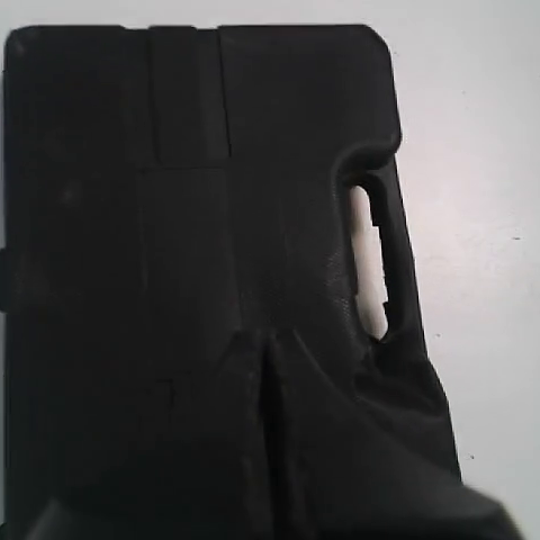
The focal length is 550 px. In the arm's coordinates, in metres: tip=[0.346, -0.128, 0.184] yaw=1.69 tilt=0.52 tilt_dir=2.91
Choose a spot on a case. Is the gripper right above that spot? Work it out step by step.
Case: pixel (186, 169)
Where the gripper would land: (203, 348)
Error right in the picture ≈ -0.009 m
Error up in the picture ≈ 0.091 m
Picture right, in the arm's axes = (cos(yaw), sin(yaw)) = (cos(1.69), sin(1.69)) = (-0.119, 0.993)
Picture up, in the arm's axes = (-sin(yaw), cos(yaw)) = (-0.993, -0.119)
Move = error right × picture right + error up × picture up = -0.009 × (-0.119, 0.993) + 0.091 × (-0.993, -0.119) = (-0.089, -0.020) m
Target = tip + move = (0.346, -0.128) + (-0.089, -0.020) = (0.257, -0.148) m
Length of the move = √((-0.089)² + (-0.020)²) = 0.091 m
Lined up (within 0.02 m)? 0.091 ≥ 0.02, so no
